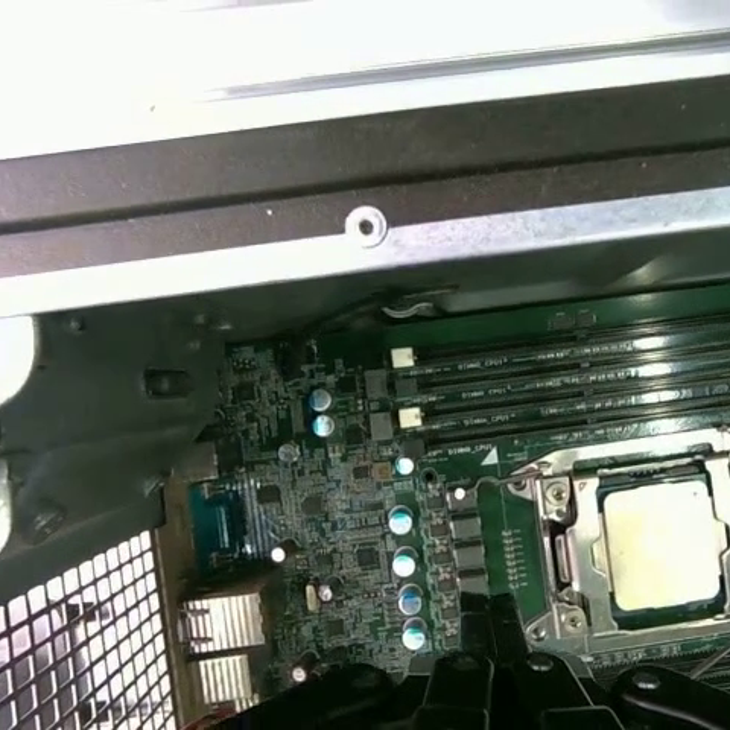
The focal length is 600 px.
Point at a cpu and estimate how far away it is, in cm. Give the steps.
Location: (665, 549)
Edges: (653, 483), (672, 605)
Size in pixels = sqrt((672 - 653)^2 + (605 - 483)^2) = 123 px
Actual size: about 4.4 cm
Distance from the camera = focal length * actual size / size in pixels = 600 * 4.4 / 123 = 21.5 cm
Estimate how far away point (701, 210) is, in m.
0.07
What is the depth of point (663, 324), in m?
0.22
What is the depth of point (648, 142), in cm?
7.3
